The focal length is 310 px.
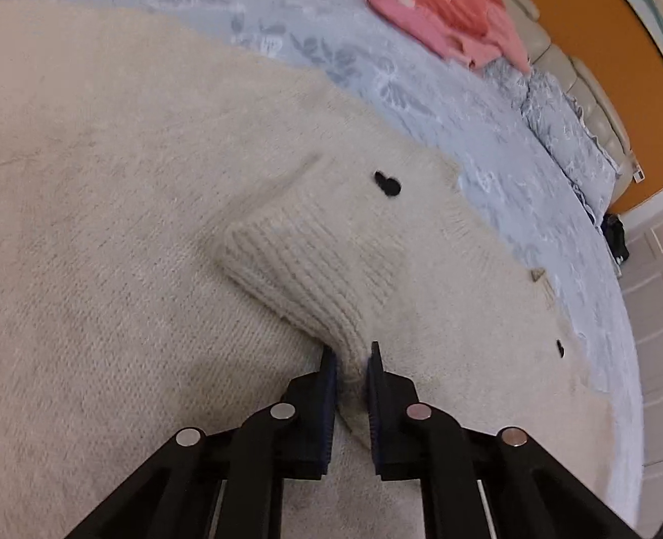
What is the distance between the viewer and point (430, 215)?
0.20 metres

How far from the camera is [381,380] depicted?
9.3 cm

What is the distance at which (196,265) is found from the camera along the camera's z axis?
0.10 m

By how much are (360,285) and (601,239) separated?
1.43 m

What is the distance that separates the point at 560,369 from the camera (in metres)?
0.22

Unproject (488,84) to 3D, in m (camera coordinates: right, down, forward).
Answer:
(0.509, -0.616, 0.799)

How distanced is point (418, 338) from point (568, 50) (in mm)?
1833

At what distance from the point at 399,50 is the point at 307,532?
553mm

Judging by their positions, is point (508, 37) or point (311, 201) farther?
point (508, 37)

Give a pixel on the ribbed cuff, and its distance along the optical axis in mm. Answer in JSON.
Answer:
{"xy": [302, 265], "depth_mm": 117}

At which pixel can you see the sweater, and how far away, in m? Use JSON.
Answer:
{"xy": [99, 245], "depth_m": 0.087}

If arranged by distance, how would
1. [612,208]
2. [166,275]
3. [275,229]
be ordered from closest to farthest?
1. [166,275]
2. [275,229]
3. [612,208]

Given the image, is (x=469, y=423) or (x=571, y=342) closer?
(x=469, y=423)

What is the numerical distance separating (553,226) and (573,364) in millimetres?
279

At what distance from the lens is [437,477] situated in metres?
0.05

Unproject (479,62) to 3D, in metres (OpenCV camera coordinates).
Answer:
(0.465, -0.672, 0.754)

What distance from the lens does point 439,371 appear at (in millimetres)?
140

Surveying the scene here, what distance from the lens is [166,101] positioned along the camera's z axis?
126 mm

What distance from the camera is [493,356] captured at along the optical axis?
0.17m
